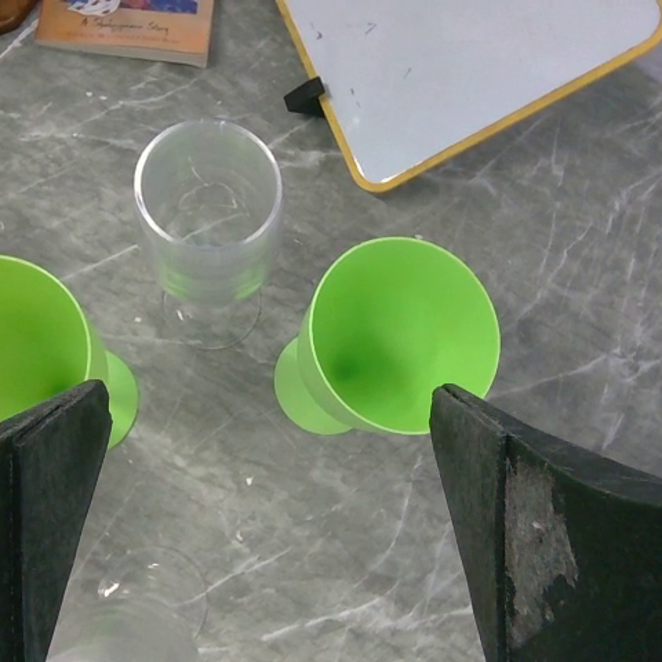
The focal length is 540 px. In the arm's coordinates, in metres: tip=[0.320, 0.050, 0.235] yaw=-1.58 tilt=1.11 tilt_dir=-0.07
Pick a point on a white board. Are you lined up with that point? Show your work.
White board: pixel (425, 76)
Going straight down, the gripper lands at: (243, 424)
Gap right in the image: about 0.117 m
Gap up in the image: about 0.235 m
Image right, in the arm's axes = (cos(yaw), sin(yaw)) = (cos(-1.58), sin(-1.58)) = (-0.009, -1.000)
Image up, in the arm's axes = (-sin(yaw), cos(yaw)) = (1.000, -0.009)
Move = gap right * image right + gap up * image up = 0.117 * (-0.009, -1.000) + 0.235 * (1.000, -0.009) = (0.234, -0.119) m
New position = tip + move = (0.320, 0.050) + (0.234, -0.119) = (0.554, -0.069) m
Length of the move = sqrt(0.234^2 + (-0.119)^2) = 0.263 m
Lined up (within 0.02 m)? 0.263 >= 0.02, so no
